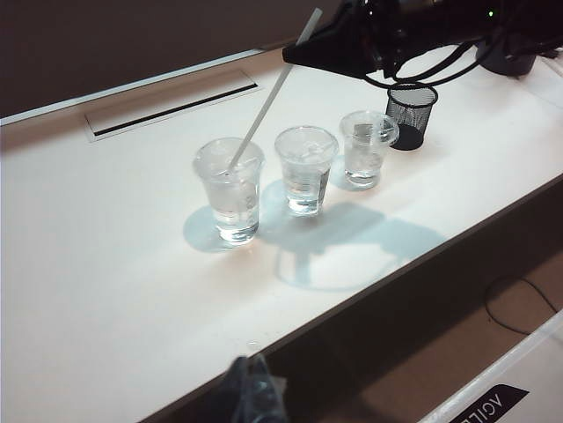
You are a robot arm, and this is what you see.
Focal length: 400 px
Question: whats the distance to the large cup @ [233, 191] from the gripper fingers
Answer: About 44.4 centimetres.

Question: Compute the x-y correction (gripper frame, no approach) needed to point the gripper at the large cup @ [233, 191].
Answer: Left 6.8 centimetres and down 15.3 centimetres.

